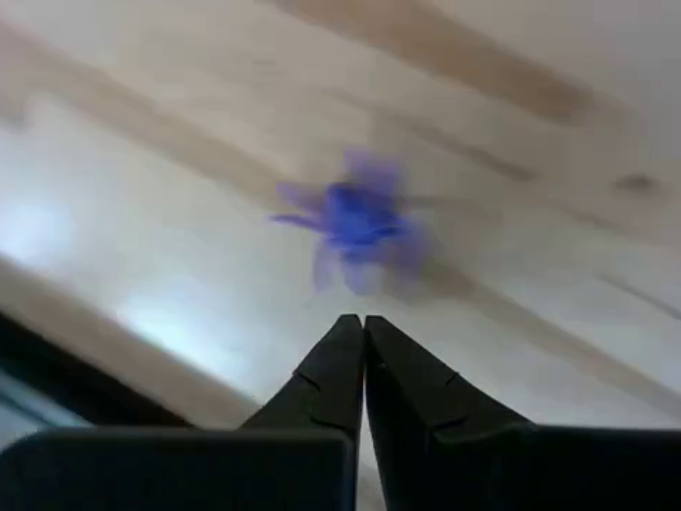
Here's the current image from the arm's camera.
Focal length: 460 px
1. Looking at this photo, is the spot at pixel (280, 287) or the spot at pixel (500, 180) farther from where the picture was taken?
the spot at pixel (280, 287)
2. What is the direct line distance between the spot at pixel (397, 156) and the spot at pixel (280, 287) in cm?
approx. 4.4 cm
3. Now find how far the spot at pixel (128, 127) is from the blurred purple trinket located at (355, 224). In cm, please.
approx. 5.9 cm
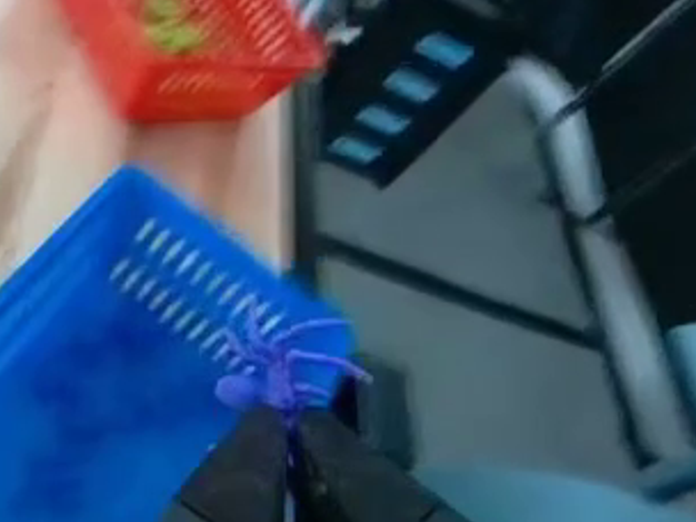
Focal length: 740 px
4. Looking at this photo, is the spot at pixel (282, 291) or the spot at pixel (436, 346) farther from where the picture was taken?
the spot at pixel (436, 346)
5. What is the direct line distance between the spot at pixel (436, 346) and the spot at pixel (568, 234) in cm?
approx. 82.4 cm
6. Now find how far the spot at pixel (436, 255) is from the spot at pixel (646, 449). In cm, please.
approx. 70.9 cm
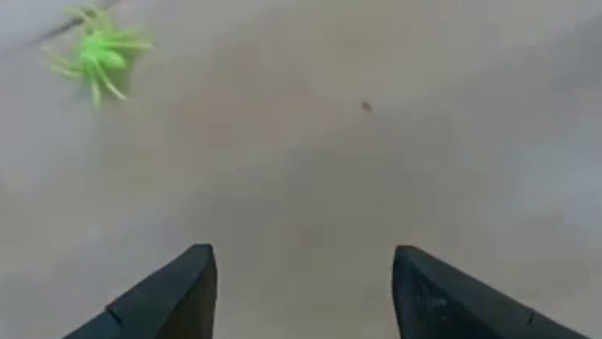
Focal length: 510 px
7. What is the direct line distance between the spot at pixel (327, 84) and the tiny yellow-green spider trinket located at (97, 53) in cm?
approx. 7.4 cm
8. Now find how far the spot at pixel (339, 15) is from the spot at pixel (306, 222). In cm, please.
approx. 6.4 cm
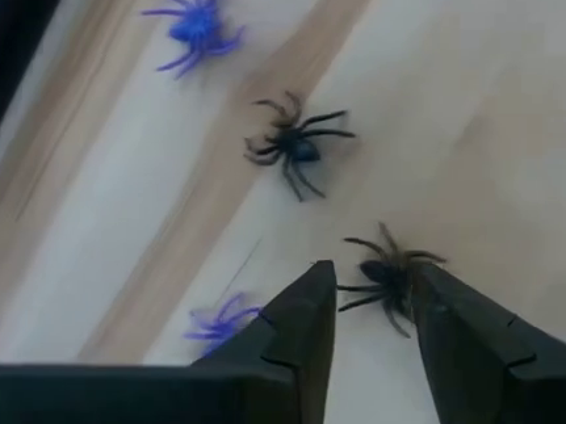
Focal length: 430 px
9. What is the direct line distance between the spot at pixel (481, 296) and the black spider toy located at (385, 276) in cm?
approx. 4.6 cm
10. Now find how far the spot at pixel (535, 301) is from the purple spider located at (192, 25). In cm, please.
approx. 13.3 cm
